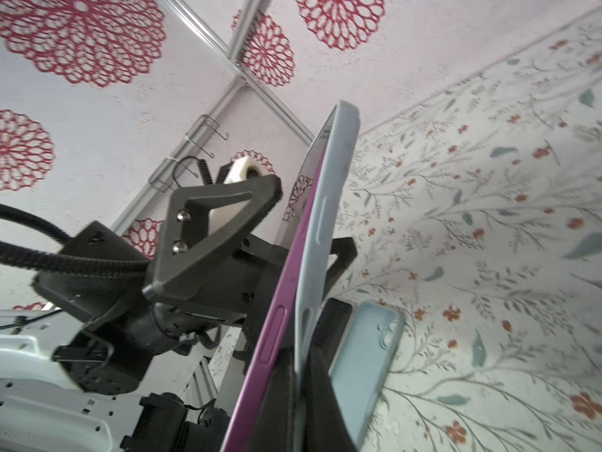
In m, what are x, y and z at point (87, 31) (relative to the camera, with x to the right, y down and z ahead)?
(-0.545, -0.463, 0.631)

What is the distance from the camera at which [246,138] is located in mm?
826

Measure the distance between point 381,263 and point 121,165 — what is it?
2.226ft

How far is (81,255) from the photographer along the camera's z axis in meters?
0.183

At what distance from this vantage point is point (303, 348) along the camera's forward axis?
0.287ft

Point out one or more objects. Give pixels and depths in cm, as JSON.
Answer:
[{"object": "phone case", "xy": [327, 219], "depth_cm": 9.8}]

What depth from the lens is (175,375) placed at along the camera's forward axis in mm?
703

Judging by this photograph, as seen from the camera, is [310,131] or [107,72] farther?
[310,131]

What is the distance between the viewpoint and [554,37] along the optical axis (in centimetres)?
36.4

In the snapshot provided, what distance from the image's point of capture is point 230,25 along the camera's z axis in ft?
2.309

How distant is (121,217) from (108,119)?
0.797 feet

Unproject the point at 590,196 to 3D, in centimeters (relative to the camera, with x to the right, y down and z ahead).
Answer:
(26.2, -2.5, 22.6)

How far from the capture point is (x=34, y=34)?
22.94 inches

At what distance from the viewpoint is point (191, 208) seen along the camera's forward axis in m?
0.160

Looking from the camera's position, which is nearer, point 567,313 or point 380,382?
point 567,313

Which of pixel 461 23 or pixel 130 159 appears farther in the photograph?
pixel 130 159

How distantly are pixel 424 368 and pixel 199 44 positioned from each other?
93.6cm

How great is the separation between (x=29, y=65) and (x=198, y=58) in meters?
0.388
